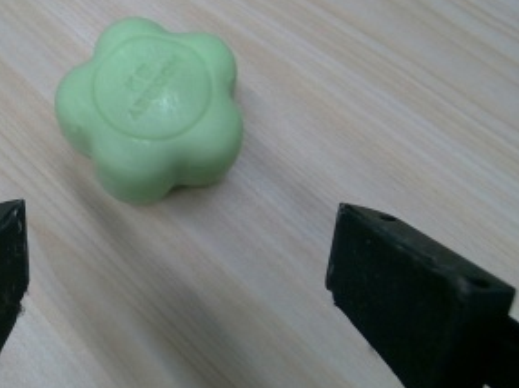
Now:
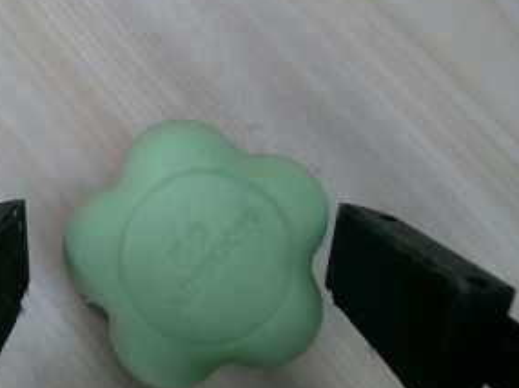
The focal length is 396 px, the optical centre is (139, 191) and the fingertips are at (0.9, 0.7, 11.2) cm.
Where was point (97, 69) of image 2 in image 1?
[76, 30]
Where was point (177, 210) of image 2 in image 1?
[129, 59]
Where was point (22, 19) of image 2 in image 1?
[23, 6]
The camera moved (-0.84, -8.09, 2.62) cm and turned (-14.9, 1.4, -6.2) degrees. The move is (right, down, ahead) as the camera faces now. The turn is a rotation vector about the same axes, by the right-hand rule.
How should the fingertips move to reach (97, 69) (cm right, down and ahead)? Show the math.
In image 1: (76, 30)
Lens distortion: small
With the camera's turn undone = (76, 30) rotated by (14.9, -1.4, 6.2) degrees = (82, -117)
Parallax in y = -117 − 69 = -186 px
Pixels from centre = -117 − 191 = -308 px
Depth = (focal length × move down − pixels from centre × move ahead) / parallax = (396 × (-8.09) − (-308) × 2.62) / (-186) = (-3203.64 − (-806.96)) / (-186) = -2396.68 / (-186) = 12.9 cm
Right of the camera = (x − centre x) × depth / focal length = (97 − 139) × 12.9 / 396 = -1.4 cm
Down from the camera = (y − centre y) × depth / focal length = (69 − 191) × 12.9 / 396 = -4.0 cm
From the fingertips = (right, down, depth) − fingertips = (-1.4, -4.0, 12.9) − (0.9, 0.7, 11.2) = (-2.3, -4.7, 1.7) cm
If I closed now, would that point be between the fingertips? no
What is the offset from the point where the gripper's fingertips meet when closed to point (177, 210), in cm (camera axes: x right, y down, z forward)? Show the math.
In image 1: (129, 59)
Lens distortion: small
With the camera's turn undone = (129, 59) rotated by (14.9, -1.4, 6.2) degrees = (140, -70)
Parallax in y = -70 − 210 = -280 px
Pixels from centre = -70 − 191 = -261 px
Depth = (focal length × move down − pixels from centre × move ahead) / parallax = (396 × (-8.09) − (-261) × 2.62) / (-280) = (-3203.64 − (-683.82)) / (-280) = -2519.82 / (-280) = 9.0 cm
Right of the camera = (x − centre x) × depth / focal length = (177 − 139) × 9.0 / 396 = 0.9 cm
Down from the camera = (y − centre y) × depth / focal length = (210 − 191) × 9.0 / 396 = 0.4 cm
From the fingertips = (right, down, depth) − fingertips = (0.9, 0.4, 9.0) − (0.9, 0.7, 11.2) = (0.0, -0.3, -2.2) cm
If I closed now, would that point be between the fingertips? yes
